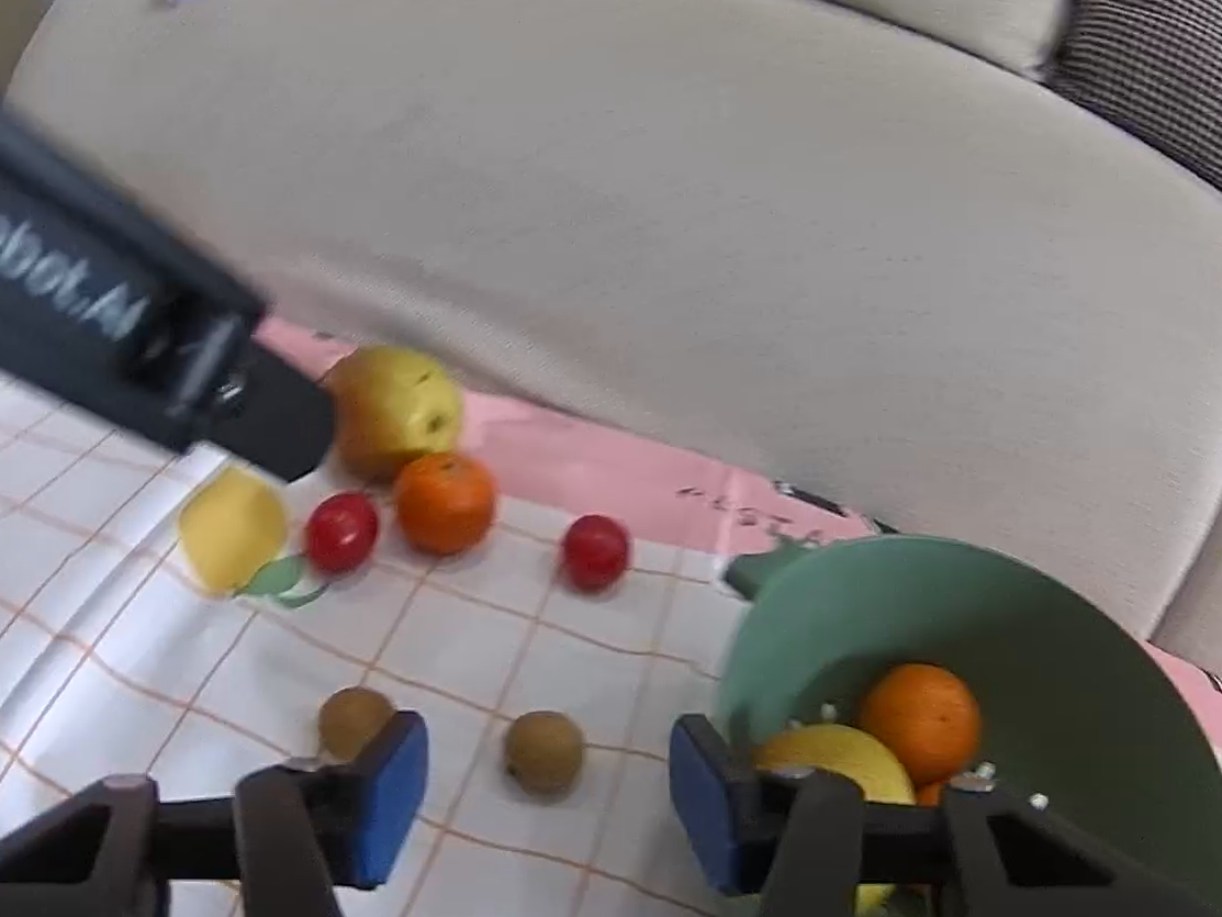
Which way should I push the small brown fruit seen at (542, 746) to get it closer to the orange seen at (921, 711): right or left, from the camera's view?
Right.

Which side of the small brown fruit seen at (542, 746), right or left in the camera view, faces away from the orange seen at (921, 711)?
Left.

